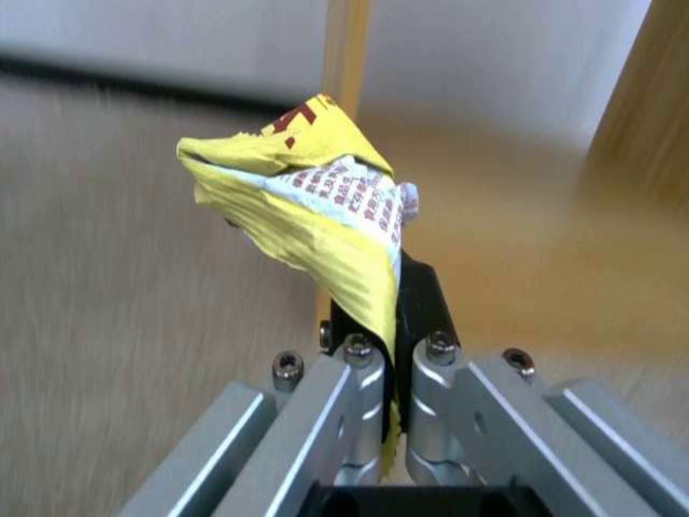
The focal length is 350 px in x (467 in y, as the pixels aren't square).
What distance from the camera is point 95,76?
0.69 meters

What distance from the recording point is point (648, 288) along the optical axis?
15.64 inches

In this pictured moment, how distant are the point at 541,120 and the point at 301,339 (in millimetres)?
707

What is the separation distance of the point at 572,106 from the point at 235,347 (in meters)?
0.82

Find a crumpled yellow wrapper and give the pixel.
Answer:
(316, 209)

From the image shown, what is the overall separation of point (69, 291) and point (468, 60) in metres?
0.74

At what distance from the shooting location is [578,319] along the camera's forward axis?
1.190 ft

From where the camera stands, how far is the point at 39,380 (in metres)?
0.30

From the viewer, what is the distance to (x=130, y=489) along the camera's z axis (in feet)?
0.85

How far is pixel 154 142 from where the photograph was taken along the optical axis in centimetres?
64.7

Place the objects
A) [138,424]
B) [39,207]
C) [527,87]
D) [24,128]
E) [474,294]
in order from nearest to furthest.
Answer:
[138,424] → [474,294] → [39,207] → [24,128] → [527,87]

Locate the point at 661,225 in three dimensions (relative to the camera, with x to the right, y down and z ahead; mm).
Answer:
(464, -34, 508)

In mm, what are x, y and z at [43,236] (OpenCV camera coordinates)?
(-377, -19, 431)

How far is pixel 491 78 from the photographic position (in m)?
0.74

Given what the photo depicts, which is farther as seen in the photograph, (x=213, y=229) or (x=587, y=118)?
(x=587, y=118)

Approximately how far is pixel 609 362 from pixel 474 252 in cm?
19.0

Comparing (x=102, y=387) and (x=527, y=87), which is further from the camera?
(x=527, y=87)

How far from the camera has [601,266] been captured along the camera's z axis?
414 millimetres
